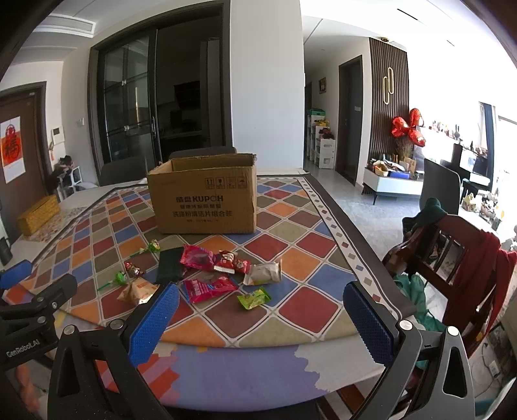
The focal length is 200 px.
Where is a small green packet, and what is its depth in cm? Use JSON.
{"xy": [259, 296], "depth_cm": 26.7}
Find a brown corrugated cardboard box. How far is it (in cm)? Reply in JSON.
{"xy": [202, 194], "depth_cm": 38.2}
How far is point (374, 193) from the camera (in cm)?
222.2
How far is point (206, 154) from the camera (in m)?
0.922
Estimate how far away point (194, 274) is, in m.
0.328
